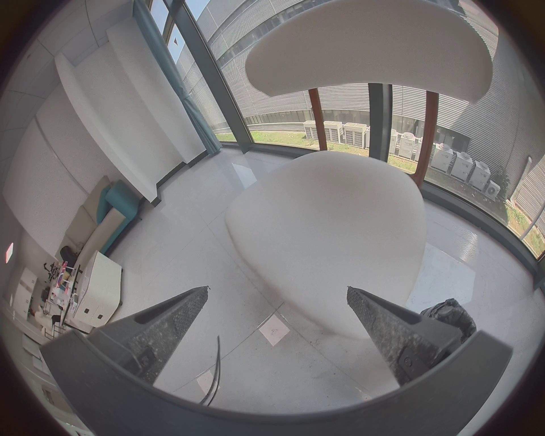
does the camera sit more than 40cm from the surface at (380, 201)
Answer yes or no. No
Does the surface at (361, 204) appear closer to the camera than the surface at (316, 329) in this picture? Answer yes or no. Yes
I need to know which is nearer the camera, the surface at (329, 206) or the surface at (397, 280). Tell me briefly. The surface at (397, 280) is nearer.
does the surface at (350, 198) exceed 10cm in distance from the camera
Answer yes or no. Yes
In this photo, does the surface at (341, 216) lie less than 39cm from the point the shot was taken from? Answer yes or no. Yes
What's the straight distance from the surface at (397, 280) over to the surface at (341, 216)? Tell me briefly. The distance is about 13.2cm.
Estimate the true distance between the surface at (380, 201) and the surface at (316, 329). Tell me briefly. I get 52.4cm.
